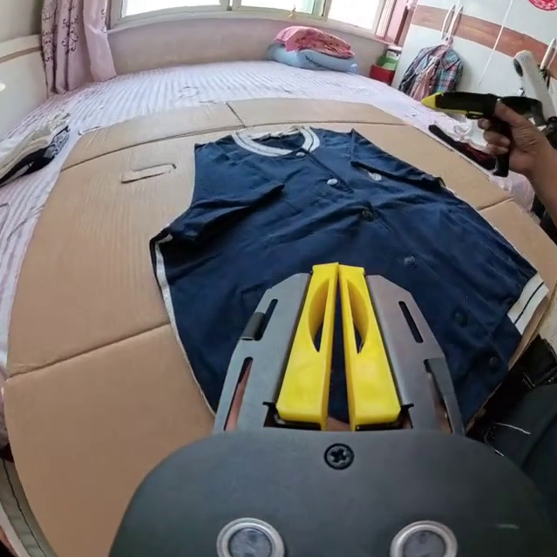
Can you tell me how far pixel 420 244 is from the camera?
0.418m

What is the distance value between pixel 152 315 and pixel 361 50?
4000mm

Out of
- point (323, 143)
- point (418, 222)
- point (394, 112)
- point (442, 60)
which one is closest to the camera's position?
point (418, 222)

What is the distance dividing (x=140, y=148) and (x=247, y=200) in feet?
1.523

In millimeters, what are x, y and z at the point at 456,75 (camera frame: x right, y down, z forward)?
(1767, -2202, 1556)

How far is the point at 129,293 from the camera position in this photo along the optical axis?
0.355m

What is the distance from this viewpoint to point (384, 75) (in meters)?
2.497

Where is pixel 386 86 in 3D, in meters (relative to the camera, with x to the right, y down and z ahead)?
(0.937, -1.845, 1.731)

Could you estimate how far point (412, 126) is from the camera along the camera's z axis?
3.148ft

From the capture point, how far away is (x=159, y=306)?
0.346m

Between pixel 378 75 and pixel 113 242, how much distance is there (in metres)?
3.946

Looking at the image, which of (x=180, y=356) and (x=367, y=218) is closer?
(x=180, y=356)

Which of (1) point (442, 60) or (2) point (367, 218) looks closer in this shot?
(2) point (367, 218)

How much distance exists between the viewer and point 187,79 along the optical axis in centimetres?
135.5

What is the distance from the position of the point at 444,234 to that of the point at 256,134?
0.611 meters

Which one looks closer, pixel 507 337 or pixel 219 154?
pixel 507 337

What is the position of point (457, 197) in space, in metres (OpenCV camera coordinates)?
(0.491, -0.229, 0.536)

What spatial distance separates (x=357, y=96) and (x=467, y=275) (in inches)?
62.55

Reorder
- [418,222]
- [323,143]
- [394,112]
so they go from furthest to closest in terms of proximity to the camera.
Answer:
[394,112]
[323,143]
[418,222]

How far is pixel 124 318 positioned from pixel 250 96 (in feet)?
4.146

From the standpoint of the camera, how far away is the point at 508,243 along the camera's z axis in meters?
0.436

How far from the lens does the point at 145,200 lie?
0.481 m

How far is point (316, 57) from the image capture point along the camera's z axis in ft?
5.893
